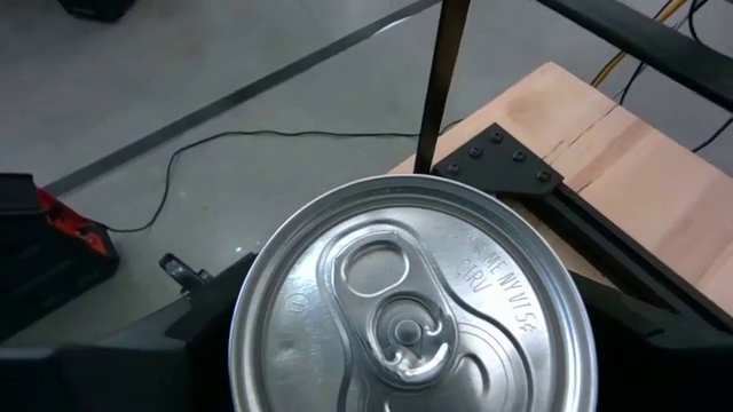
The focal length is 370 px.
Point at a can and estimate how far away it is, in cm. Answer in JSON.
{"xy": [410, 310], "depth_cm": 7.5}
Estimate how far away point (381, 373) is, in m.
0.070
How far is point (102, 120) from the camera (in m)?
1.470
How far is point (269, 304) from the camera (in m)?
0.077
